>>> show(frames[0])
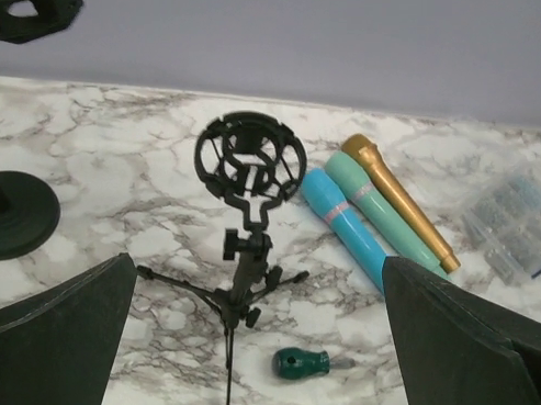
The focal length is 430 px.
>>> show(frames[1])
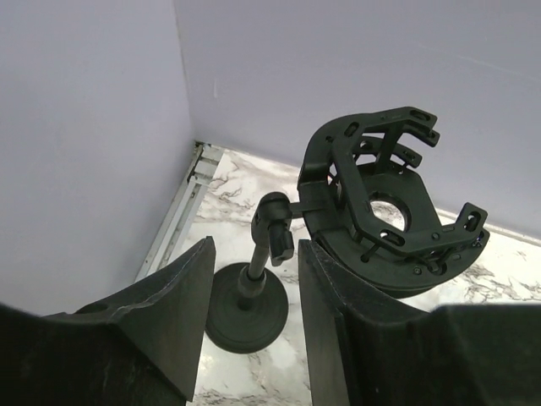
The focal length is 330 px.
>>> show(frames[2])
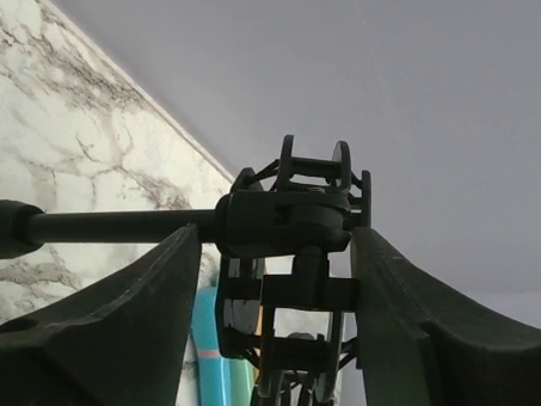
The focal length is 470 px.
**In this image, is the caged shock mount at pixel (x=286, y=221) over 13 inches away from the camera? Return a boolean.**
False

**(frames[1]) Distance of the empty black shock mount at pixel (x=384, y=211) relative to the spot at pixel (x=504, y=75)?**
9.2 inches

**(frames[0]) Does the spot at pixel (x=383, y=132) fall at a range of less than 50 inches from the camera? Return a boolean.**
True

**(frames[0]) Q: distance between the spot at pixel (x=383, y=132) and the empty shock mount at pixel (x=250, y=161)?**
15.6 inches

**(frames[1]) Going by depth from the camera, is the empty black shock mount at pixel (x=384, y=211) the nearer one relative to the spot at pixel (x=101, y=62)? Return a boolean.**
False

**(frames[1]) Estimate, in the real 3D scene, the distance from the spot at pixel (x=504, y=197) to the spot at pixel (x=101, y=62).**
20.3 inches

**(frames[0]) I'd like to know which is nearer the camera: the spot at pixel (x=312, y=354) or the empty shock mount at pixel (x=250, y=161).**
The empty shock mount at pixel (x=250, y=161)

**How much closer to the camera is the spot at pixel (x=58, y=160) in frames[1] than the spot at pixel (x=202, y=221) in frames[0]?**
11.4 inches

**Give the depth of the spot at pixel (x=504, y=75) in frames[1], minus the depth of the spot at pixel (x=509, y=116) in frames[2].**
-5.0 inches

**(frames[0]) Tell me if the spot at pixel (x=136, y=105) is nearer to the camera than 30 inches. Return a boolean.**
True

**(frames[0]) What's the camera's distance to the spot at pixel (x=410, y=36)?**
24.3 inches

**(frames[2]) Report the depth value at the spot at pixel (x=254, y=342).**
6.7 inches

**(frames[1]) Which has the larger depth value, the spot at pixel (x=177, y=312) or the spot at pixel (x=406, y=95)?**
The spot at pixel (x=406, y=95)

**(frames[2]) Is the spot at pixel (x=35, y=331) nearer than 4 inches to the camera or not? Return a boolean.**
True

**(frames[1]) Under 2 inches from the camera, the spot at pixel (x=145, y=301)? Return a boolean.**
False

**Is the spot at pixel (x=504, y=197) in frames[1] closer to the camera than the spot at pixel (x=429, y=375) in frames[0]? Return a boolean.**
False

